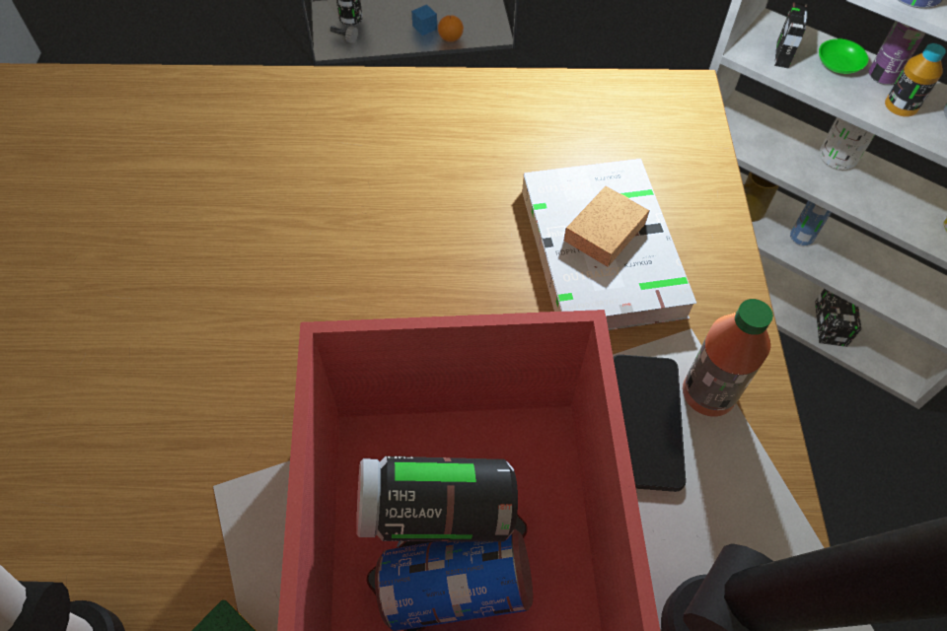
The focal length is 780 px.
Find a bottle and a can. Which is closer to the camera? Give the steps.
Bottle: pixel (729, 359), depth ≈ 71.4 cm
Can: pixel (452, 582), depth ≈ 62.6 cm
Depths: 62.6 < 71.4
Closer: can
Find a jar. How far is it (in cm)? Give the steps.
Location: (436, 499)
Endpoints: (357, 498), (517, 499)
Apparent size = √((517 − 357)² + (499 − 498)²) = 160 px
Actual size ≈ 12.3 cm
Distance from the camera = focal length × actual size / apparent size = 780 × 12.3 / 160 = 60.0 cm
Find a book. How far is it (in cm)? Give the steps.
Location: (634, 272)
Endpoints: (542, 263), (667, 229)
Apparent size = √((667 − 542)² + (263 − 229)²) = 130 px
Actual size ≈ 15.2 cm
Distance from the camera = focal length × actual size / apparent size = 780 × 15.2 / 130 = 91.2 cm
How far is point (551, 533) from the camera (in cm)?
73.4
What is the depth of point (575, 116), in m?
1.037
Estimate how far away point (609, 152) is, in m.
1.003
